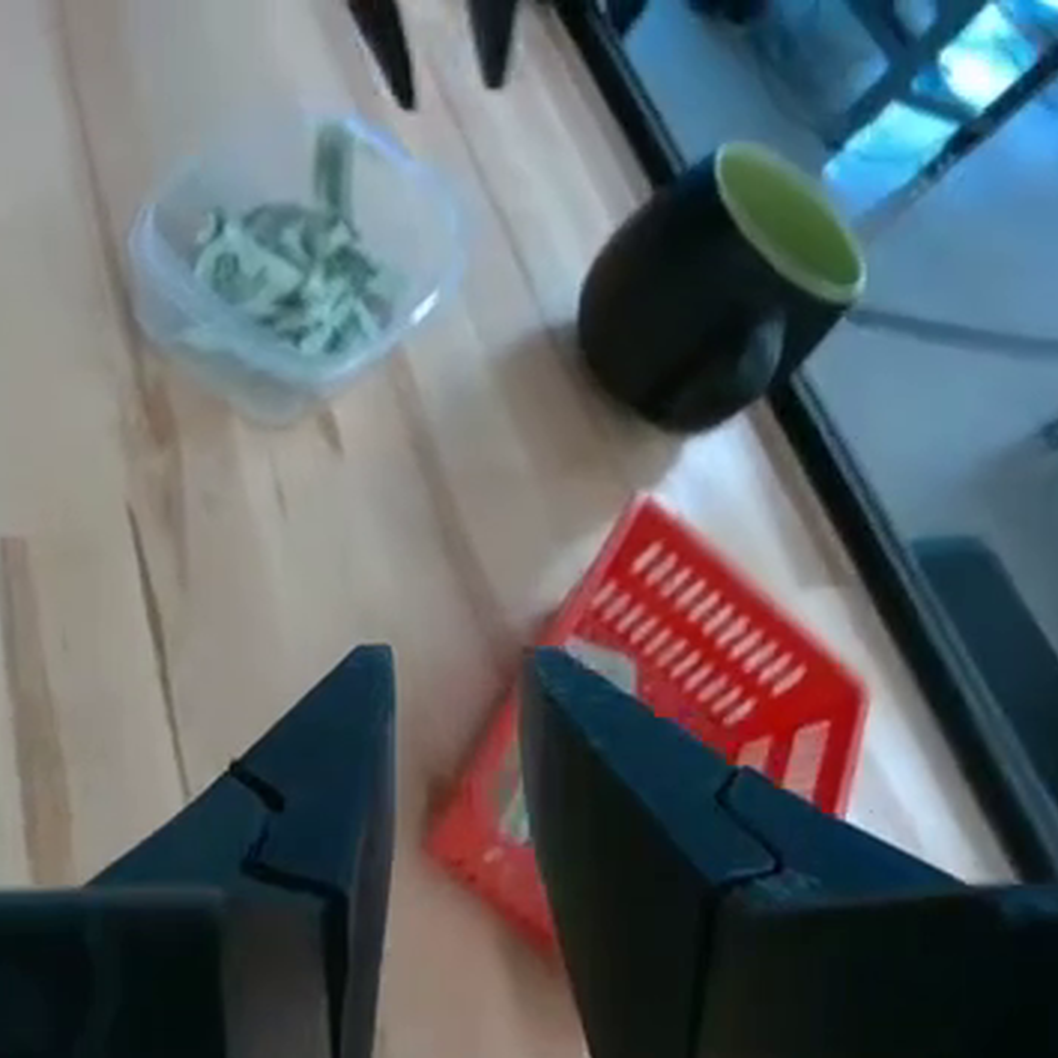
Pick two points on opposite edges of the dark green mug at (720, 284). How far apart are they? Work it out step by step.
True size ≈ 13.1 cm
Endpoints: (610, 395), (817, 188)
Size in the image = √((817 - 610)² + (395 - 188)²) = 293 px
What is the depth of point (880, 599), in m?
0.475
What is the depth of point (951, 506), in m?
2.297
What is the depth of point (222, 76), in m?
0.461
